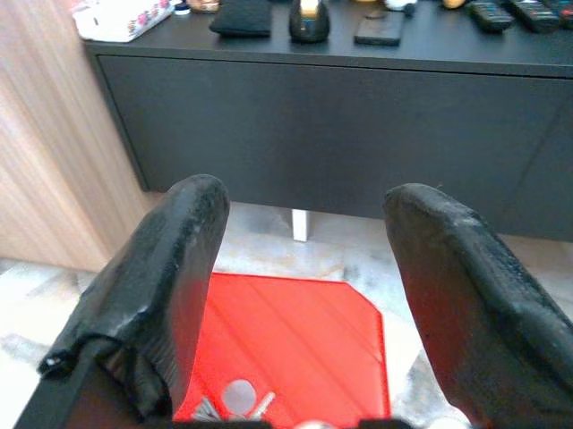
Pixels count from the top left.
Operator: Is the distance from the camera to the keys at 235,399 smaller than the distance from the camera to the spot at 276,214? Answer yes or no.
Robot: Yes.
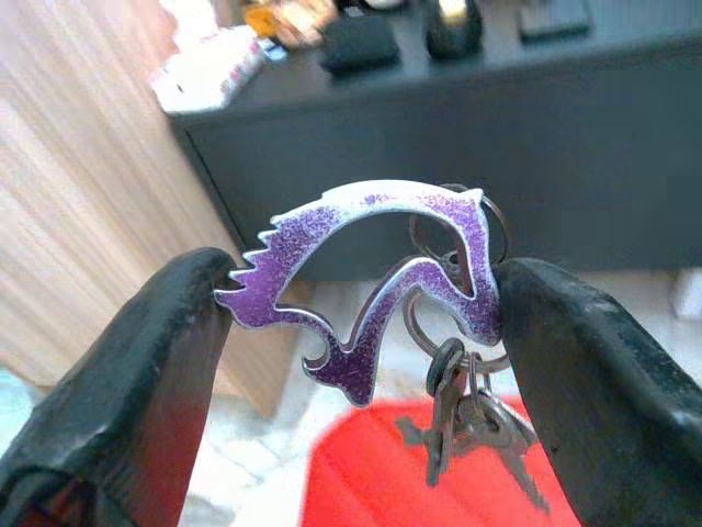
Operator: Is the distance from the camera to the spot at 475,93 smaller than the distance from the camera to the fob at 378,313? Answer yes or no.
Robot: No.
